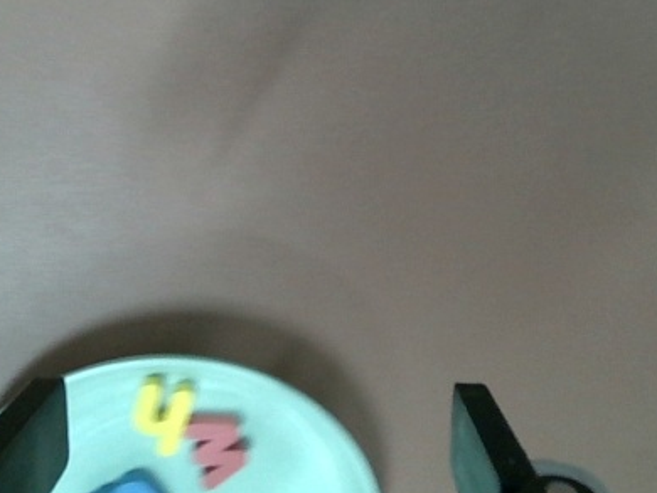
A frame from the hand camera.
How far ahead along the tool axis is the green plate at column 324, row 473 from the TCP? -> 13.7 centimeters
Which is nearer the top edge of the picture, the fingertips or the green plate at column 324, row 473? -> the fingertips
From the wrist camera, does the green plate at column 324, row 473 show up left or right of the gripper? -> right
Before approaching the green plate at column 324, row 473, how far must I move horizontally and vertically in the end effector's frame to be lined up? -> 2.0 centimeters right, then 9.5 centimeters down
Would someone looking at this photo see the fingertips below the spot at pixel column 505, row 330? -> yes
